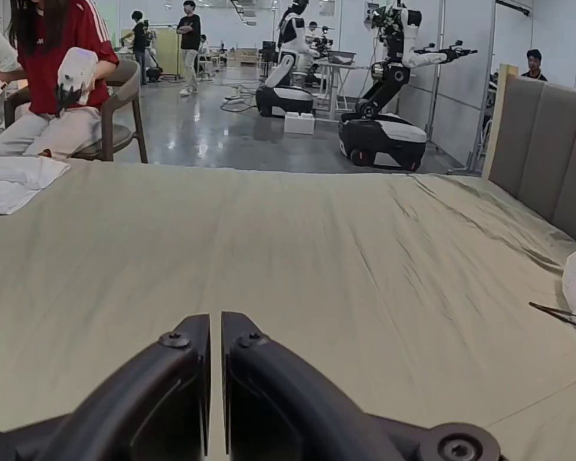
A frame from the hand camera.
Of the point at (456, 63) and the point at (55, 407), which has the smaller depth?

Pretty sure it's the point at (55, 407).

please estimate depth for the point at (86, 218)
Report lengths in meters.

About 0.579 metres.

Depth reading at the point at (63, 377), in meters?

0.291 metres or so.

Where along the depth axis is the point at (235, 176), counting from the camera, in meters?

Depth: 0.856 metres.

